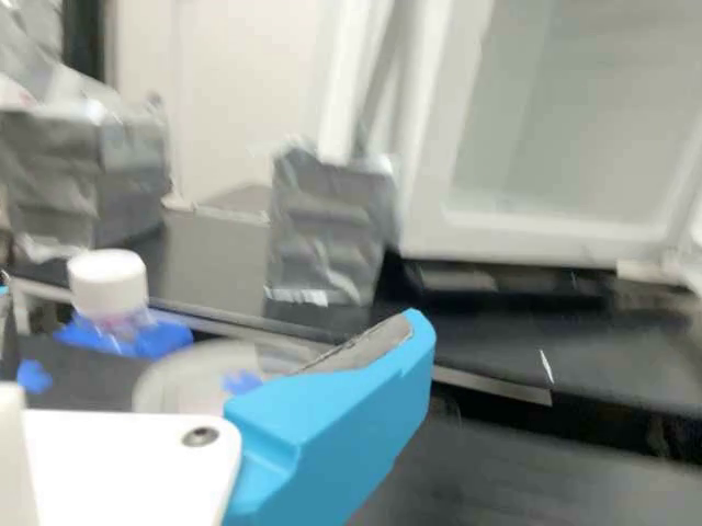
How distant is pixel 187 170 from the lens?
1.26m

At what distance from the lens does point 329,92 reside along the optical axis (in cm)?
35.1

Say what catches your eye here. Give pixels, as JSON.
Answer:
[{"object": "blurred dish", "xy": [187, 376]}]

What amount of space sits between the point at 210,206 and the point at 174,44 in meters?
0.72

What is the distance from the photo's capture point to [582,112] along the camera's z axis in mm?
587

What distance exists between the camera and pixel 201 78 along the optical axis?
117.3 centimetres

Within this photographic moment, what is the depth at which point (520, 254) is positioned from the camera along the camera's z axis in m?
0.45

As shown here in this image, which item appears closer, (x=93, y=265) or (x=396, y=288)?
(x=93, y=265)

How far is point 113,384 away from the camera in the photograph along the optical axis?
0.24 meters

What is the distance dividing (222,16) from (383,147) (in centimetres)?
88.9

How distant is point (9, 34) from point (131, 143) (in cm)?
11.3

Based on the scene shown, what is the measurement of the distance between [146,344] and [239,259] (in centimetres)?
17.3

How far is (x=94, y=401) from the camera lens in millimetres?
229

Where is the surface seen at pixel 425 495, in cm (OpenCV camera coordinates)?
(2.7, 9.1, 18.8)

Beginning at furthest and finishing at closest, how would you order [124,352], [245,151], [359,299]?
[245,151], [359,299], [124,352]

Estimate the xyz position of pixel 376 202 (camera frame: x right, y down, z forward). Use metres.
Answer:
(0.017, -0.047, 0.371)

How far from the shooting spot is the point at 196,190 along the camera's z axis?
1271 mm

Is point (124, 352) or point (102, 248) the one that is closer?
point (124, 352)
